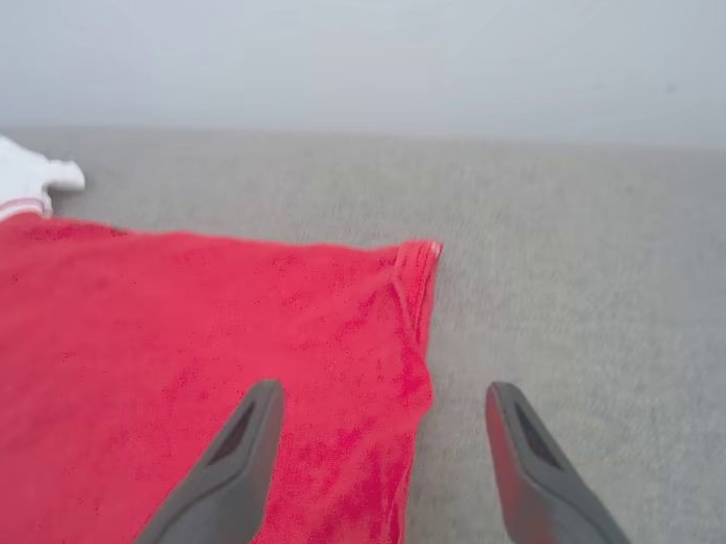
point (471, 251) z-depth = 28.8 centimeters.
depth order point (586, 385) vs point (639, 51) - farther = Point (639, 51).
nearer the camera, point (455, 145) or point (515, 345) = Point (515, 345).
